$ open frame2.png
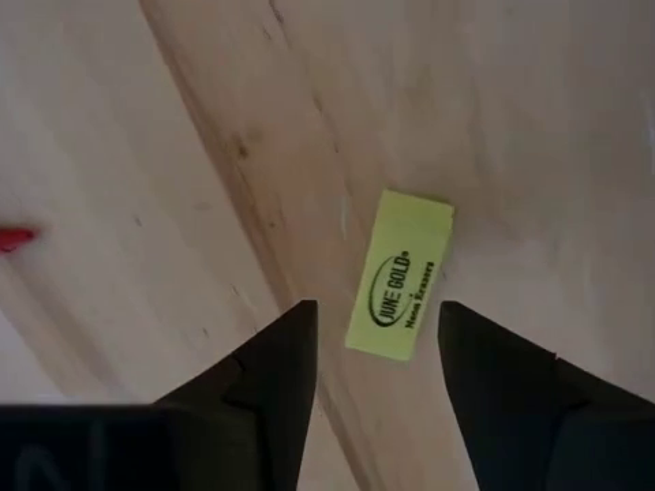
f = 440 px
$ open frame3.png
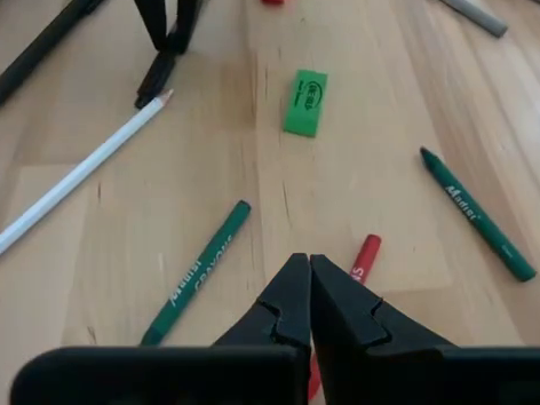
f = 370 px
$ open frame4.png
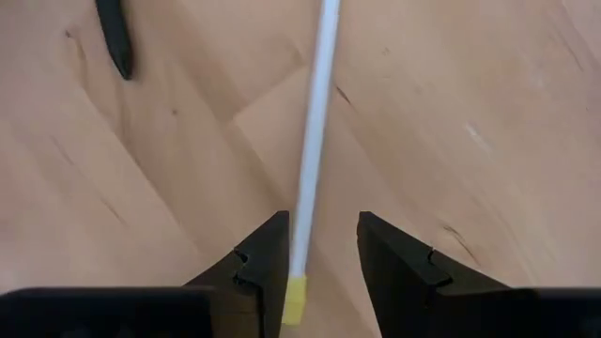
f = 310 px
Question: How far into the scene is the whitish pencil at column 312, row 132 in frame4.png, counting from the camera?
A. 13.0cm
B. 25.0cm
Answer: A

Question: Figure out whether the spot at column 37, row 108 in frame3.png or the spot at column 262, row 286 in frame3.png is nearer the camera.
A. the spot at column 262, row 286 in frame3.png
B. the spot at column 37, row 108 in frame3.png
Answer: A

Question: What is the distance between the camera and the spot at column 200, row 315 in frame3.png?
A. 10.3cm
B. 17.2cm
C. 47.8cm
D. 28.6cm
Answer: B

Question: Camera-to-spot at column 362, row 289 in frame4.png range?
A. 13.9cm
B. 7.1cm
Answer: A

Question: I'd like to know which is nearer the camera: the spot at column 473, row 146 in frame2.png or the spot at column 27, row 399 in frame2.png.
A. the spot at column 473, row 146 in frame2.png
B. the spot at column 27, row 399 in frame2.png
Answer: A

